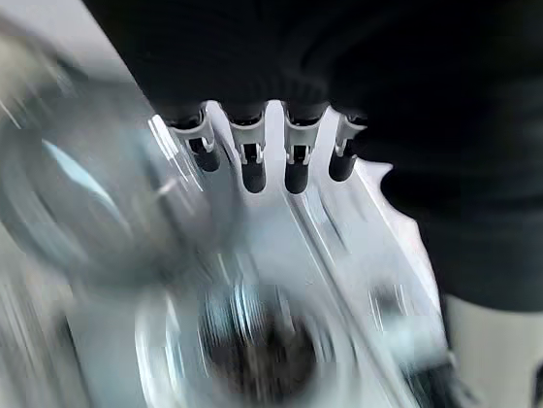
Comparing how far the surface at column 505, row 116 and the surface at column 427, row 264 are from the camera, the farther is the surface at column 427, row 264.
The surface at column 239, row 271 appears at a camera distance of 22.0 inches.
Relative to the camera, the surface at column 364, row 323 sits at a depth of 18.6 inches.
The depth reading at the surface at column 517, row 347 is 5.1 inches.
